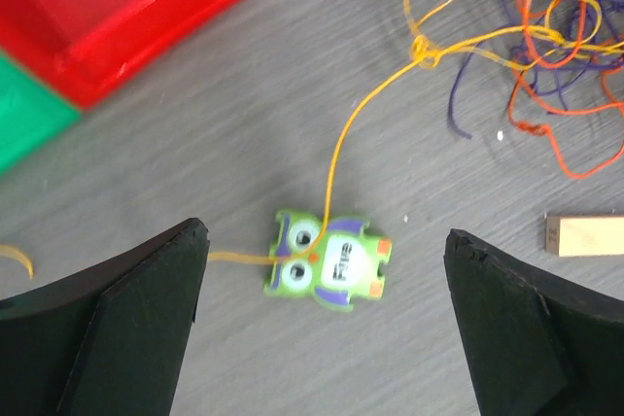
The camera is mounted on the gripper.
Measured along the approach axis, the fingertips are short of the green owl toy at <329, 260> by 3.9 cm.
